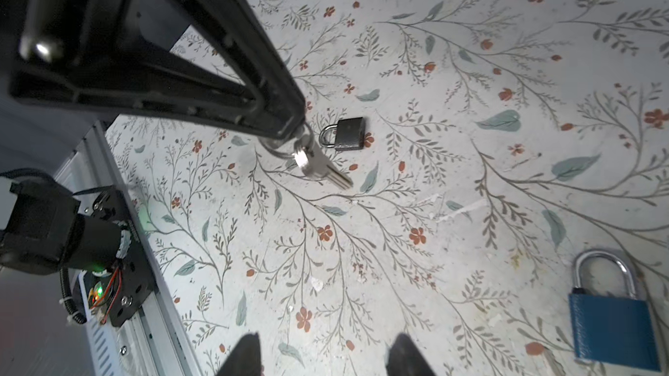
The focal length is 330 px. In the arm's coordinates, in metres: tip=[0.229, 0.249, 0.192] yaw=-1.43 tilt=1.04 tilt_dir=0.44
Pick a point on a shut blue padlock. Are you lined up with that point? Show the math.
Shut blue padlock: at (612, 331)
Going straight down, the gripper lands at: (436, 352)
Gap right in the picture ≈ 0.103 m
Gap up in the picture ≈ 0.010 m
Picture right, in the arm's axes = (cos(yaw), sin(yaw)) = (cos(-1.43), sin(-1.43)) = (0.140, -0.990)
Picture up, in the arm's axes = (-sin(yaw), cos(yaw)) = (0.990, 0.140)
Move = gap right × picture right + gap up × picture up = 0.103 × (0.140, -0.990) + 0.010 × (0.990, 0.140) = (0.024, -0.101) m
Target = tip + move = (0.229, 0.249) + (0.024, -0.101) = (0.253, 0.148) m
Distance to move = √(0.024² + (-0.101)²) = 0.104 m
Lined up (within 0.02 m)? 0.104 ≥ 0.02, so no
